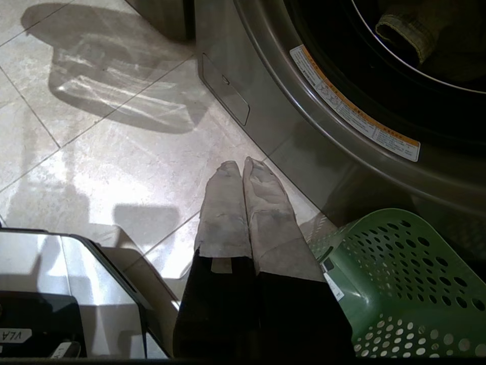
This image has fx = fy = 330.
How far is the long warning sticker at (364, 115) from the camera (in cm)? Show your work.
Physical span ≈ 24.0 cm
Edges: (289, 53), (417, 160)
Apparent span = √((417 - 289)² + (160 - 53)²) = 167 px
Depth = focal length × physical span / apparent span = 330 × 24.0 / 167 = 47.4 cm
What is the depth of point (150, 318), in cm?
52.6
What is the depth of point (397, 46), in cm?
45.3
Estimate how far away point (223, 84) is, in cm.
72.8
